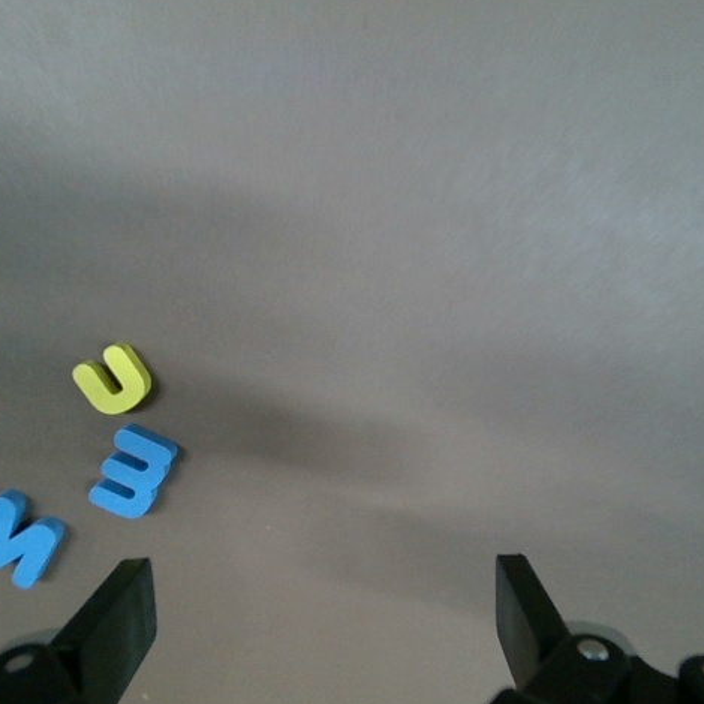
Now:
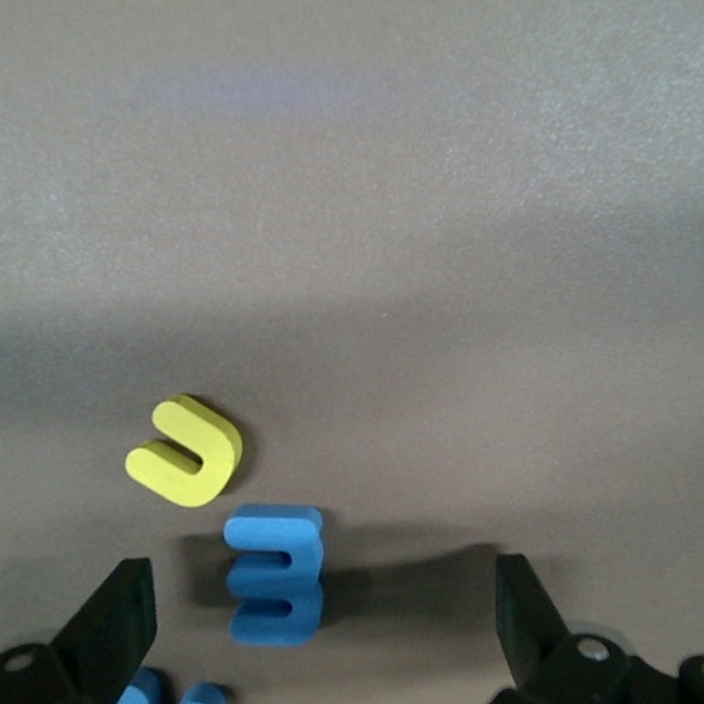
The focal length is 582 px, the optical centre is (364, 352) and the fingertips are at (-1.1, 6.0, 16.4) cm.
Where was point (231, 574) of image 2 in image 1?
[106, 461]
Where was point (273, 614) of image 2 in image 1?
[121, 494]
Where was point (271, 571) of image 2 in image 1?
[132, 469]
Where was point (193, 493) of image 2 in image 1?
[107, 405]
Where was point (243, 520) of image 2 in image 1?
[129, 433]
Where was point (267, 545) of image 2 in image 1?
[136, 454]
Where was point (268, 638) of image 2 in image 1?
[111, 507]
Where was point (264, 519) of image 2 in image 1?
[142, 438]
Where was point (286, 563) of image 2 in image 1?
[143, 468]
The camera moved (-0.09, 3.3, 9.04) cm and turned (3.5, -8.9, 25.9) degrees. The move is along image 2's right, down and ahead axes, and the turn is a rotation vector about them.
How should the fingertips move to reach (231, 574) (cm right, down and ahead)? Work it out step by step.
In image 1: (106, 461)
Lens distortion: small
Corrected for the turn = (106, 461) rotated by (-3.5, 8.9, -25.9) degrees = (279, 571)
Disparity in x = 279 - 231 = 48 px
Pixels from centre = 279 - 364 = -85 px
Depth = (focal length * move right - pixels from centre * move ahead) / disparity = (582 * (-0.09) - (-85) * 9.04) / 48 = (-52.38 - (-768.4)) / 48 = 716.02 / 48 = 14.9 cm
Right of the camera = (x - centre x) * depth / focal length = (231 - 364) * 14.9 / 582 = -3.4 cm
Down from the camera = (y - centre y) * depth / focal length = (574 - 352) * 14.9 / 582 = 5.7 cm
Offset = (right, down, depth) - fingertips = (-3.4, 5.7, 14.9) - (-1.1, 6.0, 16.4) = (-2.3, -0.3, -1.5) cm
Would closing now pinch that exact spot? maybe
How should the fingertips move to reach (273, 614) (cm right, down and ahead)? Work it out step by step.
In image 1: (121, 494)
Lens distortion: small
Corrected for the turn = (121, 494) rotated by (-3.5, 8.9, -25.9) degrees = (305, 595)
Disparity in x = 305 - 273 = 32 px
Pixels from centre = 305 - 364 = -59 px
Depth = (focal length * move right - pixels from centre * move ahead) / disparity = (582 * (-0.09) - (-59) * 9.04) / 32 = (-52.38 - (-533.36)) / 32 = 480.98 / 32 = 15.0 cm
Right of the camera = (x - centre x) * depth / focal length = (273 - 364) * 15.0 / 582 = -2.3 cm
Down from the camera = (y - centre y) * depth / focal length = (614 - 352) * 15.0 / 582 = 6.8 cm
Offset = (right, down, depth) - fingertips = (-2.3, 6.8, 15.0) - (-1.1, 6.0, 16.4) = (-1.2, 0.8, -1.4) cm
Would closing now pinch that exact spot? yes
